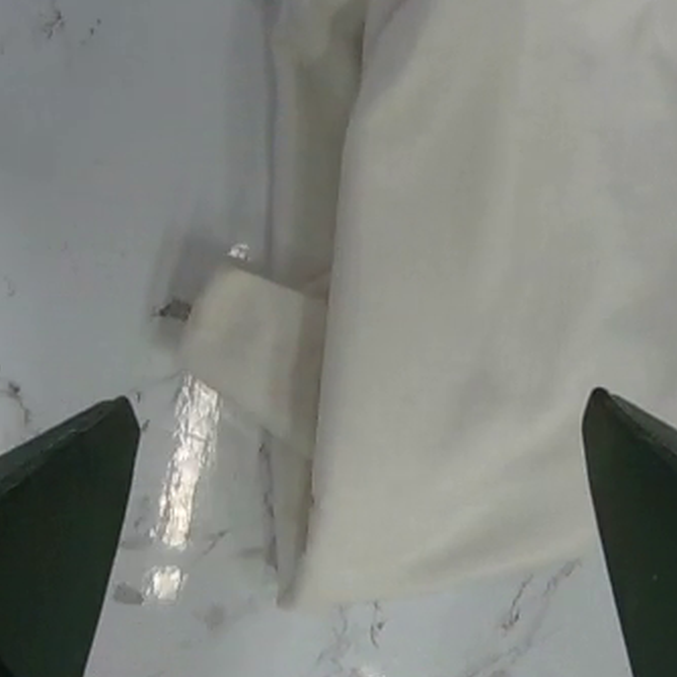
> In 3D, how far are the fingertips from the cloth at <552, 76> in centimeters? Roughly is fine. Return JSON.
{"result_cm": 13}
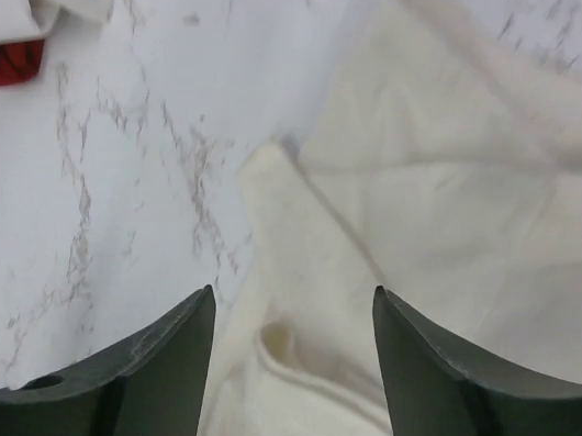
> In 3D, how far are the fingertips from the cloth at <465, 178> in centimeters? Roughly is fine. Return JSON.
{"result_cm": 11}
